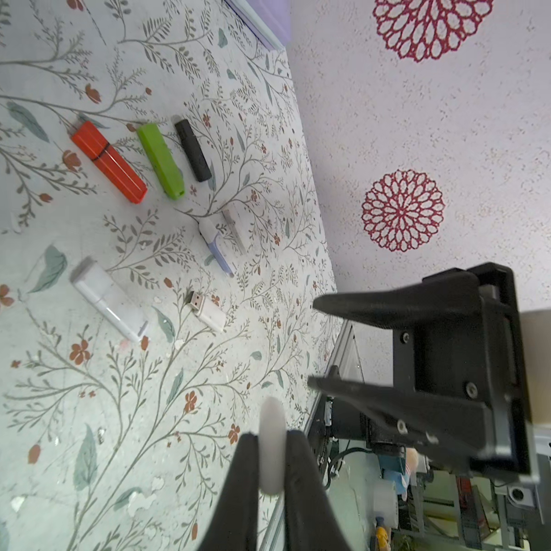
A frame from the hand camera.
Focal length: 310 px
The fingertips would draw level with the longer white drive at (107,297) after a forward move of 9.9 centimetres.
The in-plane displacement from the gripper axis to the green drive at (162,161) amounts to 9.2 centimetres left and 5.2 centimetres up.
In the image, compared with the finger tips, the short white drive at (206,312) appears higher.
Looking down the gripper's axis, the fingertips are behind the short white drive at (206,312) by 16.5 centimetres.
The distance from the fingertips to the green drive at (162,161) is 21.9 centimetres.
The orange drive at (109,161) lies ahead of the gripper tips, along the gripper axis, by 14.8 centimetres.
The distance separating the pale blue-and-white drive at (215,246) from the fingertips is 21.7 centimetres.
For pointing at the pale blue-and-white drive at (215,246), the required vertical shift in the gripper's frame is down.
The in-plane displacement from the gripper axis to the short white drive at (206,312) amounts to 6.4 centimetres left and 6.4 centimetres down.
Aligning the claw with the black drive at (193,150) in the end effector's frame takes 7.8 centimetres left and 5.5 centimetres up.
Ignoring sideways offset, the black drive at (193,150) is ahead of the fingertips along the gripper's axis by 23.4 centimetres.
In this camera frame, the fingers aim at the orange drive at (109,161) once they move up.
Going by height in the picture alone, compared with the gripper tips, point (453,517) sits lower.
